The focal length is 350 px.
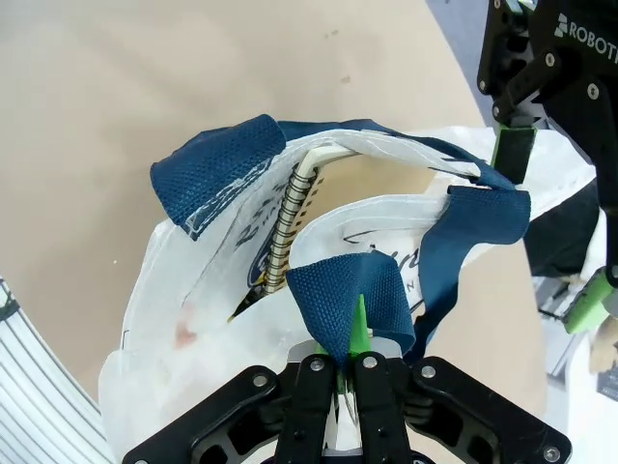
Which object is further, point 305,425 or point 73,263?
point 73,263

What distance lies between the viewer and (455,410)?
0.084 meters

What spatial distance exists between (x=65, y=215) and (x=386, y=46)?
423 millimetres

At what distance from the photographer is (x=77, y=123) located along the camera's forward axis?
26.2cm

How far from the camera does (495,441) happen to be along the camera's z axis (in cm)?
7.0

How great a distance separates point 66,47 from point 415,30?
1.467ft

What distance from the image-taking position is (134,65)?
281mm

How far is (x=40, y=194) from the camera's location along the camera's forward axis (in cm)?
24.9

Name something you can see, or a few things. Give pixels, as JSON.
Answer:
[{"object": "flat tan-brown spiral-bound pack", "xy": [299, 213]}]

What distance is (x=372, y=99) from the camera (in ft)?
1.310

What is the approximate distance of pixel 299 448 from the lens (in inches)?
2.84

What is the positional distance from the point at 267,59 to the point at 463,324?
43.2 cm

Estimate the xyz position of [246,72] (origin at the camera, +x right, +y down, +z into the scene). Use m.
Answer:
(-0.070, -0.173, 0.332)

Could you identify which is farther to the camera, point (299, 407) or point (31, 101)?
point (31, 101)

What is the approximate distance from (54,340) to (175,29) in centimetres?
32.8

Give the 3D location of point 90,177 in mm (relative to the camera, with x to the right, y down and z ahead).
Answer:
(-203, -56, 271)

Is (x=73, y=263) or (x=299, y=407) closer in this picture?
(x=299, y=407)

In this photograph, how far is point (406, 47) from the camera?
423 mm
